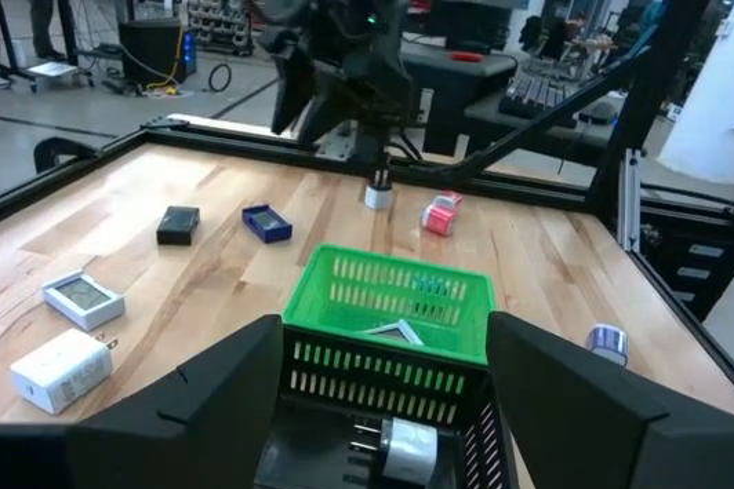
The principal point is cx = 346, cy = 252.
Find x, y, z, in cm, such that the small white clock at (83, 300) is at the fingertip point plus (x, y, z) along the camera axes x right, y down, z forward. Answer: (-22.2, 2.0, 24.8)
Find the white charger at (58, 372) in the camera frame (x right, y down, z forward) and report its coordinates in cm. Answer: (-17.9, 7.5, 27.5)
